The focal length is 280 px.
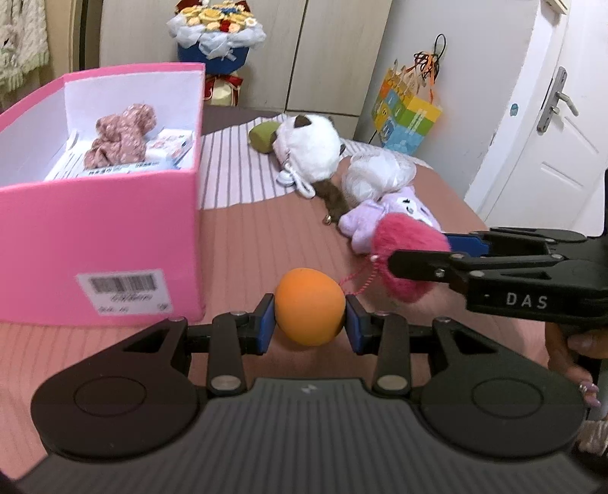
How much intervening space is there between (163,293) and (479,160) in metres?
0.755

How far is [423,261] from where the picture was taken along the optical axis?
150mm

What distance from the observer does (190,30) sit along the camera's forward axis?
0.501 m

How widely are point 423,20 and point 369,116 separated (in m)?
0.501

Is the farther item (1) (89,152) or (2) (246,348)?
(1) (89,152)

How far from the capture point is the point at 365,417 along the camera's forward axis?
1.95 inches

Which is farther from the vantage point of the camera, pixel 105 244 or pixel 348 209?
pixel 348 209

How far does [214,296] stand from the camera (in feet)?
0.615

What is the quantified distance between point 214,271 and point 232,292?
0.077 feet

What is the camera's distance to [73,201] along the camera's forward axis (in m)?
0.084

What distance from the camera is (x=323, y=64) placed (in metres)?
0.937

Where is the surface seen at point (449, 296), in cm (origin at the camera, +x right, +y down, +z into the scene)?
(13.4, 5.8, 23.9)

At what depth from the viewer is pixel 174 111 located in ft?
1.032

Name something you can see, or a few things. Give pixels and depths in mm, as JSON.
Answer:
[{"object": "colourful gift bag", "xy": [410, 118], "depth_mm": 727}, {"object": "orange soft ball", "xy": [309, 306], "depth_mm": 129}, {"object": "floral scrunchie", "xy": [122, 137], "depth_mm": 242}, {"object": "pink box", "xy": [99, 236], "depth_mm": 100}]

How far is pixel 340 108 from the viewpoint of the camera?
3.605 feet

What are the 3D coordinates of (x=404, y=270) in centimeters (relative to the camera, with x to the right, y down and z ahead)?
(5.8, 2.1, 16.1)

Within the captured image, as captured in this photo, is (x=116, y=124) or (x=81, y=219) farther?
(x=116, y=124)

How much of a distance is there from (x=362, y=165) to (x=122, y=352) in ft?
0.912
